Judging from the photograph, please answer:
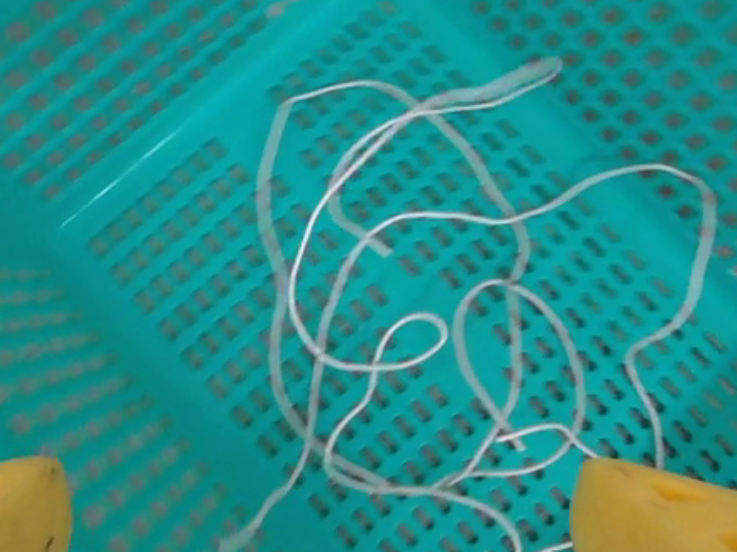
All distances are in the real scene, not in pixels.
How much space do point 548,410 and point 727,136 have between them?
0.120 meters

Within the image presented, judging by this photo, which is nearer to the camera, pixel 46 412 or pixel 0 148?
pixel 46 412

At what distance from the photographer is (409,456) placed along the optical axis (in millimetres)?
265

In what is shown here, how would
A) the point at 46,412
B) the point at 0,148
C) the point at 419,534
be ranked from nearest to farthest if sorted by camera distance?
the point at 46,412 → the point at 0,148 → the point at 419,534

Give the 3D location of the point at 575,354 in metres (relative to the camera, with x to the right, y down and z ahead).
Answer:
(0.083, 0.031, 0.275)

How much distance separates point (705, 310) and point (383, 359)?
133mm

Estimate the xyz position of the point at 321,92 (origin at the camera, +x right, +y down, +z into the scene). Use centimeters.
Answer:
(-2.0, -7.8, 27.8)

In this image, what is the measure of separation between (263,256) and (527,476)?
13.6 cm

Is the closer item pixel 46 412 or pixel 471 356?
pixel 46 412

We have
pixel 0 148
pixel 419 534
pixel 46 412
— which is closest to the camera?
pixel 46 412

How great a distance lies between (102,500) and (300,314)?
11.0 centimetres

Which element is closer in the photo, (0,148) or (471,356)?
(0,148)

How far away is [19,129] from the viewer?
8.36 inches

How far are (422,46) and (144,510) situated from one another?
21.2 centimetres

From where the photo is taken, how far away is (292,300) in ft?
0.879

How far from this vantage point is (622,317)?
10.99 inches

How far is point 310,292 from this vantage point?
270 mm

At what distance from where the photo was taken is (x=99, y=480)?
185 mm

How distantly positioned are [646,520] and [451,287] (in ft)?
0.651

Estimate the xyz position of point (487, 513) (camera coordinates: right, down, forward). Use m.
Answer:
(0.045, 0.092, 0.264)

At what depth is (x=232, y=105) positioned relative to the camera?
275 millimetres

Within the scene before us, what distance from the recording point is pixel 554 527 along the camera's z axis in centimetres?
26.6

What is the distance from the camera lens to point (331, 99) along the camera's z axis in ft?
0.919
